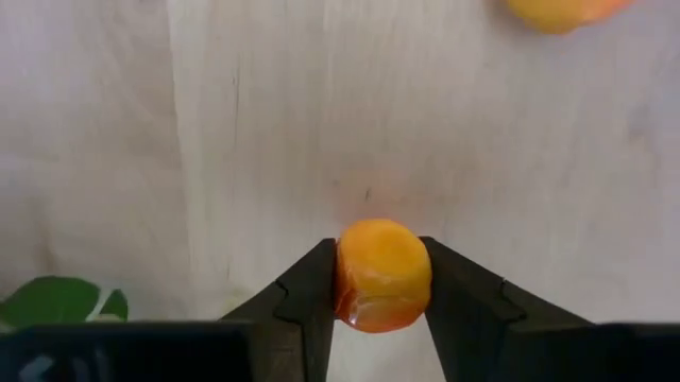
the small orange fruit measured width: 24mm.
